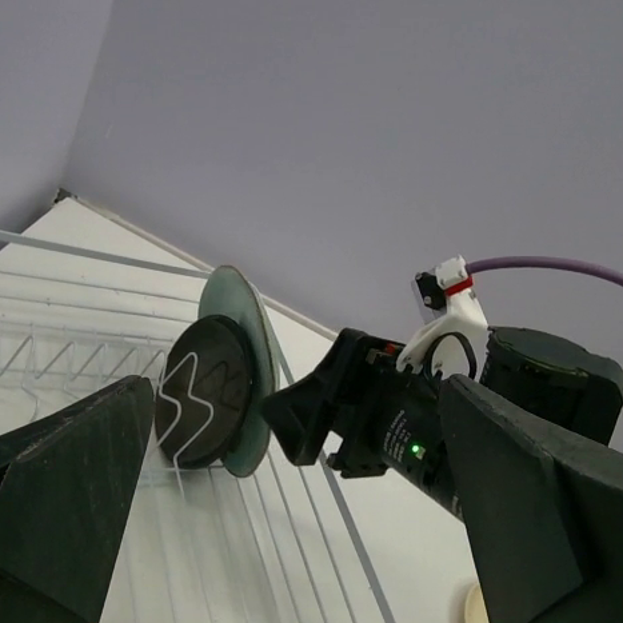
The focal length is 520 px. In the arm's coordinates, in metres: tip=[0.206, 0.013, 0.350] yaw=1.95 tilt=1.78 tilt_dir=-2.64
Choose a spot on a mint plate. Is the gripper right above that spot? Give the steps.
Mint plate: at (247, 364)
Spot straight below the gripper: below the picture
Offset right in the picture: about 0.053 m
Offset up in the picture: about 0.227 m
Picture right, in the arm's axes = (cos(yaw), sin(yaw)) = (cos(1.95), sin(1.95)) = (-0.370, 0.929)
Picture up, in the arm's axes = (-sin(yaw), cos(yaw)) = (-0.929, -0.370)
Move = offset right * picture right + offset up * picture up = 0.053 * (-0.370, 0.929) + 0.227 * (-0.929, -0.370) = (-0.230, -0.035) m
Target = tip + move = (0.206, 0.013) + (-0.230, -0.035) = (-0.024, -0.022) m
Distance to move = sqrt((-0.230)^2 + (-0.035)^2) = 0.233 m
Lined up (within 0.02 m)? 0.233 >= 0.02, so no
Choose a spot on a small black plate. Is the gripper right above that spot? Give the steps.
Small black plate: at (206, 396)
Spot straight below the gripper: below the picture
Offset right in the picture: about 0.039 m
Offset up in the picture: about 0.233 m
Picture right, in the arm's axes = (cos(yaw), sin(yaw)) = (cos(1.95), sin(1.95)) = (-0.370, 0.929)
Picture up, in the arm's axes = (-sin(yaw), cos(yaw)) = (-0.929, -0.370)
Move = offset right * picture right + offset up * picture up = 0.039 * (-0.370, 0.929) + 0.233 * (-0.929, -0.370) = (-0.231, -0.050) m
Target = tip + move = (0.206, 0.013) + (-0.231, -0.050) = (-0.025, -0.037) m
Distance to move = sqrt((-0.231)^2 + (-0.050)^2) = 0.236 m
Lined up (within 0.02 m)? 0.236 >= 0.02, so no
